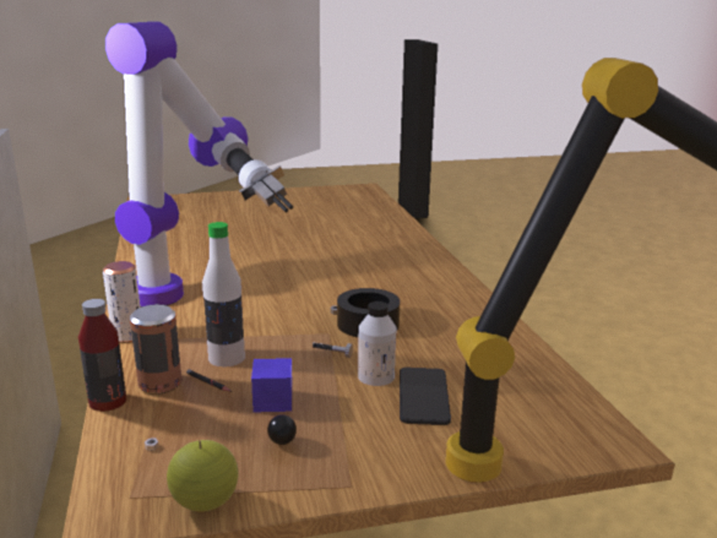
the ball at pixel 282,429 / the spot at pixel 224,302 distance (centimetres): 25.8
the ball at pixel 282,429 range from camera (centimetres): 91.3
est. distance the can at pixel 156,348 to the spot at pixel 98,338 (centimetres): 8.6
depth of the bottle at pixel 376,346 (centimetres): 105.5
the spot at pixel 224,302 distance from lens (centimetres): 108.5
